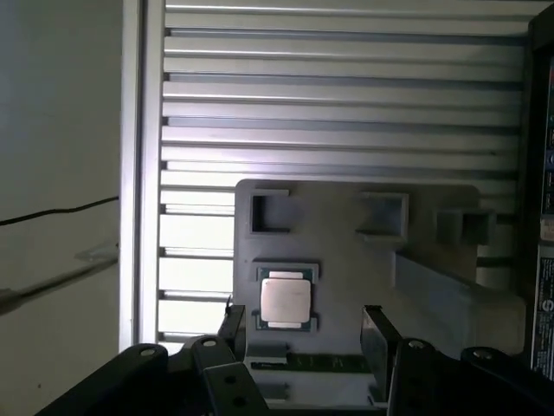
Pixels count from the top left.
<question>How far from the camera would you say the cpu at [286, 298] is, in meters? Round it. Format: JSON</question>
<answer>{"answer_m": 0.29}</answer>
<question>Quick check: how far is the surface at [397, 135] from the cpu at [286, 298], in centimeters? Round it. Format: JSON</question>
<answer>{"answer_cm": 17}</answer>
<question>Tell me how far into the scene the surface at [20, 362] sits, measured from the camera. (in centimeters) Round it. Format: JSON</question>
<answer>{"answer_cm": 119}</answer>
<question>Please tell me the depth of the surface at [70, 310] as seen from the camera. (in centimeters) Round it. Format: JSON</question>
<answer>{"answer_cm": 117}</answer>
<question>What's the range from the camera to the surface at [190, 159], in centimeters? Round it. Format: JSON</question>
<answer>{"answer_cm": 31}</answer>
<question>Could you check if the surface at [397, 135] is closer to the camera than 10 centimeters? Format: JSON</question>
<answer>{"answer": false}</answer>
